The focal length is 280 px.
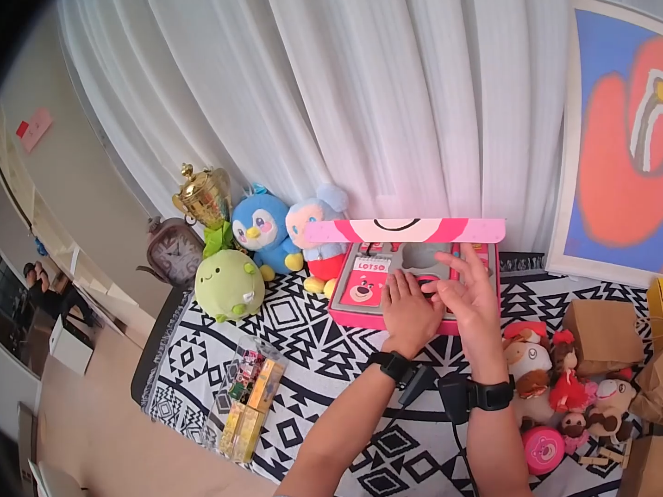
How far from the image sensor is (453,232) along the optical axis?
356 mm

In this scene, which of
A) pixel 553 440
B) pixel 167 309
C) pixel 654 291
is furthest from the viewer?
pixel 167 309

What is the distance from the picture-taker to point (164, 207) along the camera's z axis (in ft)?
2.613

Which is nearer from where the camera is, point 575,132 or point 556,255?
point 575,132

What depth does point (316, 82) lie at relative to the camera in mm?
405

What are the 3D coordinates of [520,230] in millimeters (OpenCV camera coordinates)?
(377, -44, 482)

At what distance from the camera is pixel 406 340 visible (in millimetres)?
387

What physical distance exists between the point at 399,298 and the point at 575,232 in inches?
14.66

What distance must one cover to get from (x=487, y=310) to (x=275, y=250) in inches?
19.88

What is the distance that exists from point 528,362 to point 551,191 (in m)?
0.319

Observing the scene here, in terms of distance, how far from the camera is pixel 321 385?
49.4 centimetres

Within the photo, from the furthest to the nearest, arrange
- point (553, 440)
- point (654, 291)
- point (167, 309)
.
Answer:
point (167, 309) → point (654, 291) → point (553, 440)

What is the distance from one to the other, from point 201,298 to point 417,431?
1.782 ft

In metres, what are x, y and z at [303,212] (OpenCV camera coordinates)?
(-0.061, -0.076, 0.592)

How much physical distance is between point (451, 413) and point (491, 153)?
1.326 ft

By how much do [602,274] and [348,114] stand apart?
596mm

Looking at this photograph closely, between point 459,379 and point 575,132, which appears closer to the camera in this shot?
point 459,379

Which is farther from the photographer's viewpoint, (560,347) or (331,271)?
(331,271)

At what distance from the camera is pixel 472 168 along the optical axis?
0.440 metres

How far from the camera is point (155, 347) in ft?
2.423

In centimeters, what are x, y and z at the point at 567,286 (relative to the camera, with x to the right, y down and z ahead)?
(46.7, 7.0, 41.9)

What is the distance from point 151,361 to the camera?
71.1cm

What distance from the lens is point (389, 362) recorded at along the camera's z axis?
0.363 metres
